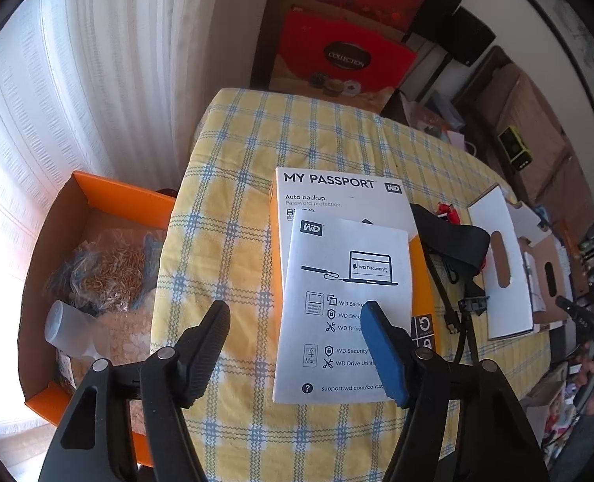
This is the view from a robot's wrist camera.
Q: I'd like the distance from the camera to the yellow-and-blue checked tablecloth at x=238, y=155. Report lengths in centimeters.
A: 19.7 centimeters
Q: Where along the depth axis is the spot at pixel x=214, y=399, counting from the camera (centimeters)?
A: 12.0 centimeters
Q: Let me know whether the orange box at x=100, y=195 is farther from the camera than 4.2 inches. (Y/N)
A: Y
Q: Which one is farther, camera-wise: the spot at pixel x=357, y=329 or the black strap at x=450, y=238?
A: The black strap at x=450, y=238
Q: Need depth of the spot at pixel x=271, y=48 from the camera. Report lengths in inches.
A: 18.9 inches
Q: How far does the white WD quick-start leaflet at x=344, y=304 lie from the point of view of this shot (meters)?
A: 0.118 meters
